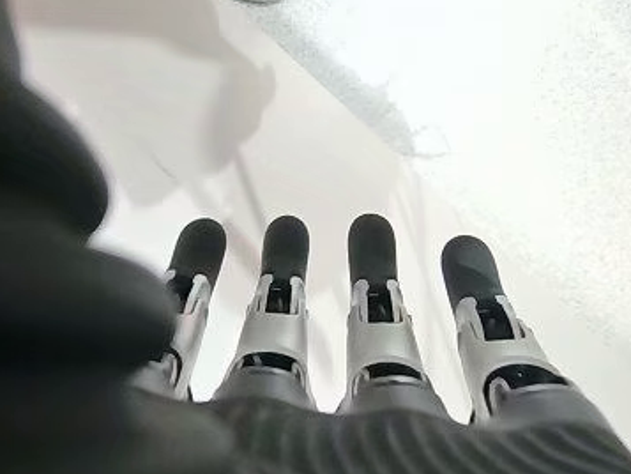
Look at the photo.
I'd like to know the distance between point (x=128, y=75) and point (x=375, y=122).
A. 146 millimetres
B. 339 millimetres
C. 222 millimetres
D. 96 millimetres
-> B.
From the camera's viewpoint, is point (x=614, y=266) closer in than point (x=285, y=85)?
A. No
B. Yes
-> A.
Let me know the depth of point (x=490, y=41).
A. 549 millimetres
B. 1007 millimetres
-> A.
